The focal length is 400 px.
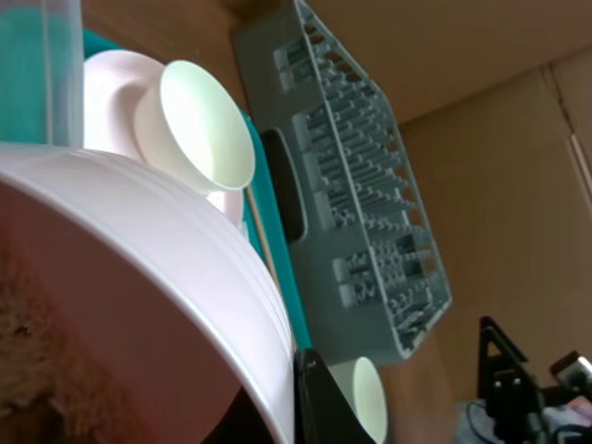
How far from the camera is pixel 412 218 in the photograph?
36.30 inches

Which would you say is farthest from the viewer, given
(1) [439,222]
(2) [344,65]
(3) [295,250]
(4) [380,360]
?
(1) [439,222]

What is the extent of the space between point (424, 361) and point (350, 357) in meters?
0.52

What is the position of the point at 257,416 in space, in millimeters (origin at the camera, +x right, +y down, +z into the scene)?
(-6, 30, 61)

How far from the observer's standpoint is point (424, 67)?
0.88m

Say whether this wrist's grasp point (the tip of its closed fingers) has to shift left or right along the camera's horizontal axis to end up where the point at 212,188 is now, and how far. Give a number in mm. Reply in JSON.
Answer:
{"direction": "left", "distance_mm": 68}

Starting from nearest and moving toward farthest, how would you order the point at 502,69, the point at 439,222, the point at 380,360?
the point at 380,360
the point at 502,69
the point at 439,222

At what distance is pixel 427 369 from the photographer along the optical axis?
91.3 centimetres

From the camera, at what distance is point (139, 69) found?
345 millimetres

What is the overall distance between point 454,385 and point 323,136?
0.87 m

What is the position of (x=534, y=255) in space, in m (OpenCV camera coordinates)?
(0.596, 0.085, 1.001)

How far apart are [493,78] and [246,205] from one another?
86.6cm

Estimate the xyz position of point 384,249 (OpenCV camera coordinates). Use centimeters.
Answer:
(17.9, 5.7, 81.9)

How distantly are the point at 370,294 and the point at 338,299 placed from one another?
0.04 meters

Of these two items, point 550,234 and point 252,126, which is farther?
point 550,234

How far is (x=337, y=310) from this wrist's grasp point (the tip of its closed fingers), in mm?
394

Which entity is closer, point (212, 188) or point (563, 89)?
point (212, 188)

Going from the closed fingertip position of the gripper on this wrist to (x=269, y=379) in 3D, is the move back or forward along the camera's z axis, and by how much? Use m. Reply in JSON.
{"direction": "back", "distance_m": 0.025}

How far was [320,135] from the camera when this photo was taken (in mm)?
505

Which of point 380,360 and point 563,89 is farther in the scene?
point 563,89

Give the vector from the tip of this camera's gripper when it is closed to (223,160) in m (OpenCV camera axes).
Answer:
(-0.064, -0.090, 0.274)

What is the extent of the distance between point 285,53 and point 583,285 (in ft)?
2.95

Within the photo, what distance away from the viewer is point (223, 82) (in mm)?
504

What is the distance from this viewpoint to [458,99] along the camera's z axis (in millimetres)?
1088

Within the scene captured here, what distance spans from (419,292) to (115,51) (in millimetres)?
775

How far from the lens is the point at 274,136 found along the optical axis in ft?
1.73

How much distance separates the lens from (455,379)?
3.477 ft
